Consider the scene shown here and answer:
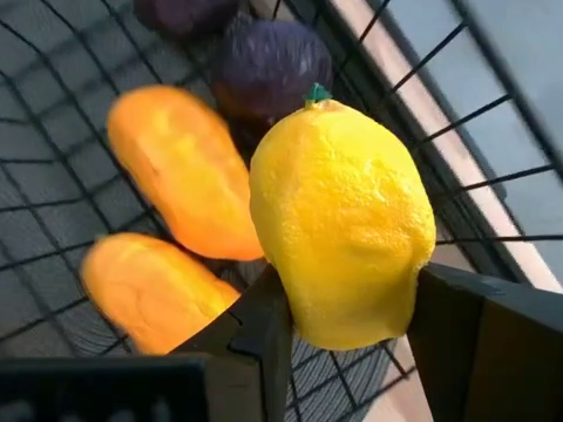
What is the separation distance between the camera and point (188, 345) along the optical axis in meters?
0.063

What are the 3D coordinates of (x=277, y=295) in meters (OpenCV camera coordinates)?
(-0.001, 0.018, 0.081)

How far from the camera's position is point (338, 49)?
0.758 ft

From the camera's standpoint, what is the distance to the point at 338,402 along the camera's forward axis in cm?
24.7

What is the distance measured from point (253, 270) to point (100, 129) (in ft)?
0.434

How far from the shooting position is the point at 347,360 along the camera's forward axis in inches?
9.73

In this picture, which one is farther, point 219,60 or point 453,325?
point 219,60

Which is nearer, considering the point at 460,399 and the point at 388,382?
the point at 460,399

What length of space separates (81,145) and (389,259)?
0.229 metres

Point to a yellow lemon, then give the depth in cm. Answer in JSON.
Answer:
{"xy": [343, 223], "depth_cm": 8.3}

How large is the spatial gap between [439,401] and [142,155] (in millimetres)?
173

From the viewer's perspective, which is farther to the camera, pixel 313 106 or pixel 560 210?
pixel 560 210

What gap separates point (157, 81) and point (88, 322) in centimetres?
15.9

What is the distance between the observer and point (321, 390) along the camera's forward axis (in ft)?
0.811

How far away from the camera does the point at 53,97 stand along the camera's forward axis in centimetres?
24.9

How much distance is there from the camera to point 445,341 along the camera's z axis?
0.070 metres

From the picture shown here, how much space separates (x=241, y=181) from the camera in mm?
200

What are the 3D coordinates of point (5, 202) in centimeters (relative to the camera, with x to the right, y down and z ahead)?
(-17.1, -0.5, 24.7)
